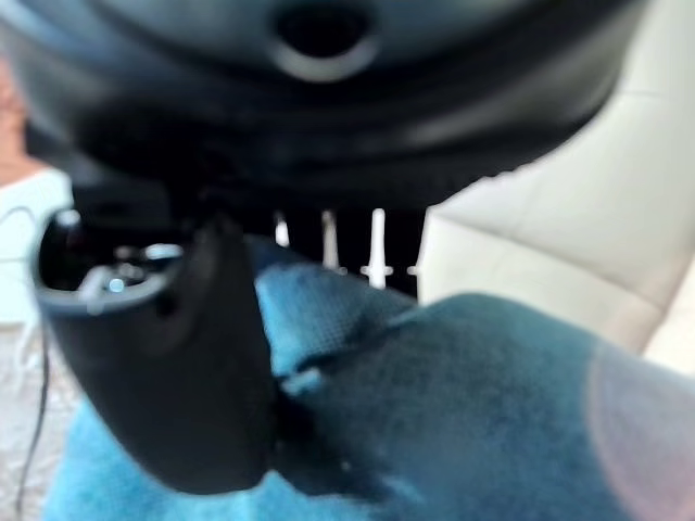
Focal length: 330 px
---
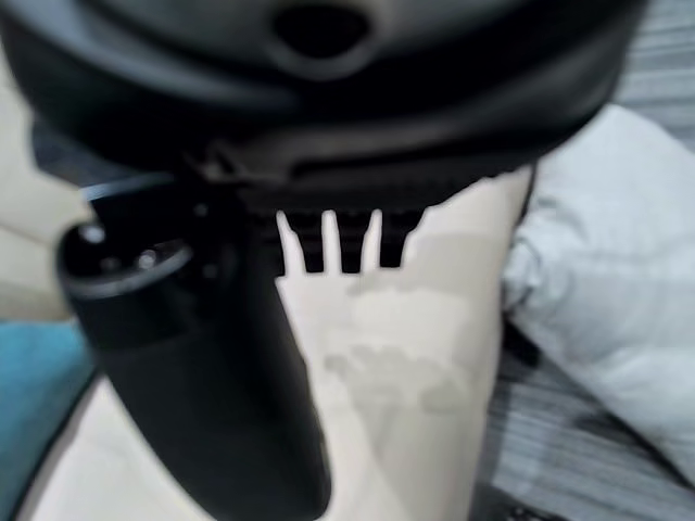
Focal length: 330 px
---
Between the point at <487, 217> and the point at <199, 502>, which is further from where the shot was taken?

The point at <487, 217>.

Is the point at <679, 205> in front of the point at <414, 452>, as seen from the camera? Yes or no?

No.

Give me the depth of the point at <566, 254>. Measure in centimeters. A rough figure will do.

~34 centimetres.

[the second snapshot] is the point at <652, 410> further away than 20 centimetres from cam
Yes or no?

Yes.

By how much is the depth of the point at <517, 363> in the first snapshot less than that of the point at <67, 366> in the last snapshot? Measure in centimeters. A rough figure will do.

27 centimetres.

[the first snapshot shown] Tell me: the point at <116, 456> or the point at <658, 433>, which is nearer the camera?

The point at <658, 433>.

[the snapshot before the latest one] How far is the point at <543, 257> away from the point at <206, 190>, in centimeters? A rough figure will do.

~36 centimetres.

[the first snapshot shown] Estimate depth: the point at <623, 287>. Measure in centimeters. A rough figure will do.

~32 centimetres.

